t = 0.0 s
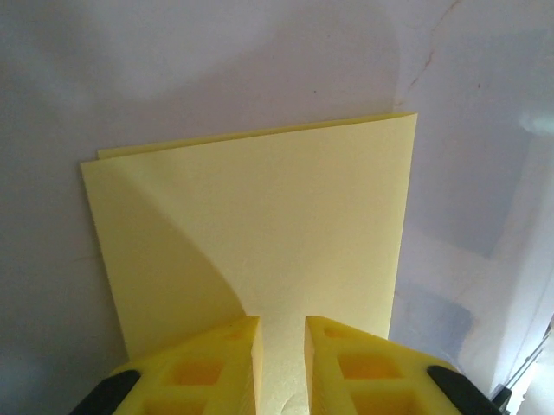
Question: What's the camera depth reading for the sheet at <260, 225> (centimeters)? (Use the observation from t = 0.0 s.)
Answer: 8.8 cm

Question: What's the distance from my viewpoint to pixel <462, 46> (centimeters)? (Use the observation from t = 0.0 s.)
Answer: 12.3 cm

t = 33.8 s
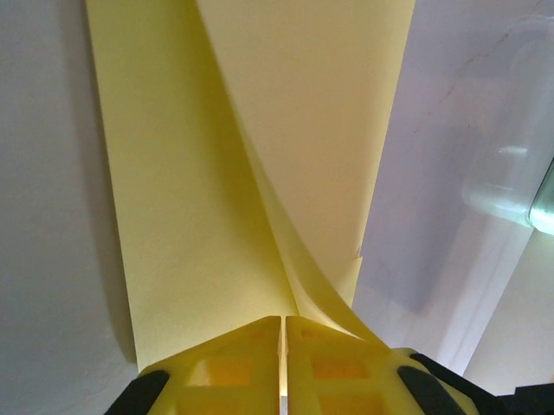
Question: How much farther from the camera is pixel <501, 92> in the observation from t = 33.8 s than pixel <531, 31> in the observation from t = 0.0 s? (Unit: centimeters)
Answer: 5.6 cm

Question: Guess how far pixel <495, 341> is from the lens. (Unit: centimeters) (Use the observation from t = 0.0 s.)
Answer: 32.8 cm

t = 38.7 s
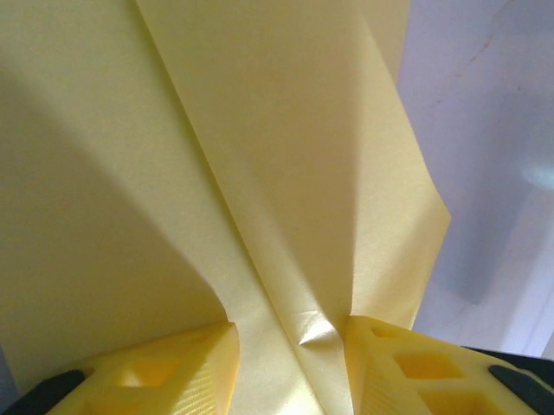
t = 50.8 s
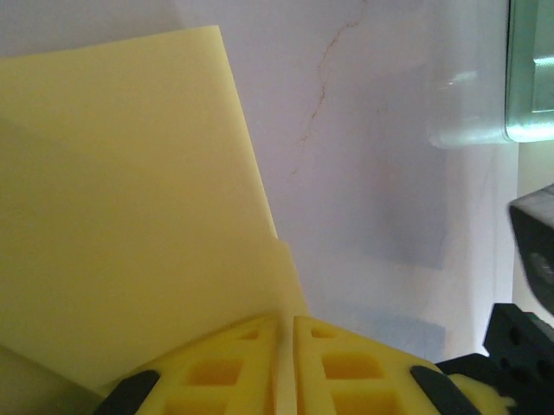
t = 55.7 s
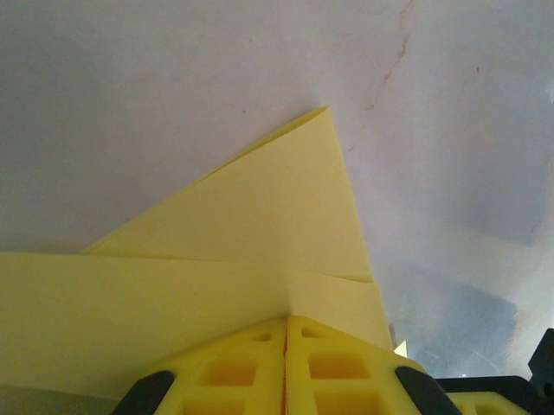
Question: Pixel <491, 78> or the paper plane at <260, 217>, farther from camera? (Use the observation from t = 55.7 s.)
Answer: pixel <491, 78>

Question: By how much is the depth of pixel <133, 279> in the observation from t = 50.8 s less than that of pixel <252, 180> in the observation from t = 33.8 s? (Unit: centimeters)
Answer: 2.0 cm

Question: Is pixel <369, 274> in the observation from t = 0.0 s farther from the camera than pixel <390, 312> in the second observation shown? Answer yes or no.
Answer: no

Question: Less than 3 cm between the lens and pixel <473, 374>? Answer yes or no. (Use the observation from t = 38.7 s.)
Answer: no

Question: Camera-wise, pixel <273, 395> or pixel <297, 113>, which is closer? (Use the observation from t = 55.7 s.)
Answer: pixel <273, 395>

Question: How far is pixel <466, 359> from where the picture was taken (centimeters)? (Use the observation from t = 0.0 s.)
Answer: 27.6 cm

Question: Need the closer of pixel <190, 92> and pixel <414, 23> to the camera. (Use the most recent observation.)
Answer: pixel <190, 92>

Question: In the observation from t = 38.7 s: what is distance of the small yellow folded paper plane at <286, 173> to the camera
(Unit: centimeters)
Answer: 8.3 cm

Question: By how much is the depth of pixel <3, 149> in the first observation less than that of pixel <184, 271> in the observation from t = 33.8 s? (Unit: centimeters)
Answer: 3.4 cm

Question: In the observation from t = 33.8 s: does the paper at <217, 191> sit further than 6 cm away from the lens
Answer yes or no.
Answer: yes

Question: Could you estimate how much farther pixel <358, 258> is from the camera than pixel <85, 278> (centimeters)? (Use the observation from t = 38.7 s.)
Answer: 5.1 cm

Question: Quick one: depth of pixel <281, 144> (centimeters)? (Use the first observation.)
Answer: 8.4 cm

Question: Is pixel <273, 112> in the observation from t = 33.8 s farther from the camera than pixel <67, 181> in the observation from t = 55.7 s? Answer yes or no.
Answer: yes

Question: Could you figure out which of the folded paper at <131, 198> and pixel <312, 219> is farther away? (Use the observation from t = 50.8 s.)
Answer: pixel <312, 219>

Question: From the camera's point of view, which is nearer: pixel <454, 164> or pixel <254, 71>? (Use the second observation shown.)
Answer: pixel <254, 71>

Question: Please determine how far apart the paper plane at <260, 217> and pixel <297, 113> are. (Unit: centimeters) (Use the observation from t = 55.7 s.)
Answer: 2.5 cm

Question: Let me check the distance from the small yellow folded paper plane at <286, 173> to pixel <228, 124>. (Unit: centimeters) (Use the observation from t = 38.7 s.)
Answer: 2.0 cm

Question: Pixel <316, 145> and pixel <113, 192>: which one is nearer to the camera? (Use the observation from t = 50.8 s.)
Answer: pixel <113, 192>

